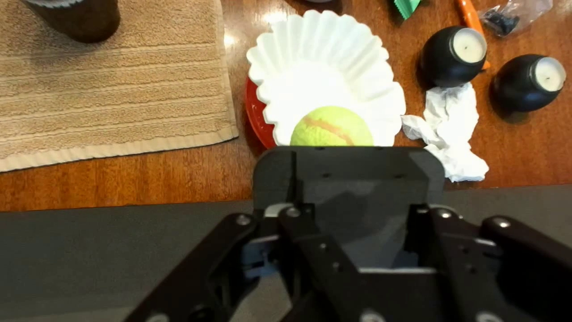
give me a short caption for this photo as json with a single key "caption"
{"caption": "a gripper reaching toward a ball in a fluted paper filter on a wooden table"}
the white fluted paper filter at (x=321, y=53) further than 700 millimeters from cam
no
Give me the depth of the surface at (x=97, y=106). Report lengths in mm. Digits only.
321
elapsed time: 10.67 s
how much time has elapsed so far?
10.67 seconds
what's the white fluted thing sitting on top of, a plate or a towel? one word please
plate
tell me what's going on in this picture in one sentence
a robot gripper is hovering at the edge of a wooden table that has a tan towel, a yellow-green ball in a white fluted paper filter, two round black holders and a crumpled white tissue on it.
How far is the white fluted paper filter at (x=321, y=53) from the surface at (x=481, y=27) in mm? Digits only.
264
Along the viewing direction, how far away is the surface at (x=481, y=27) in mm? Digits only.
426
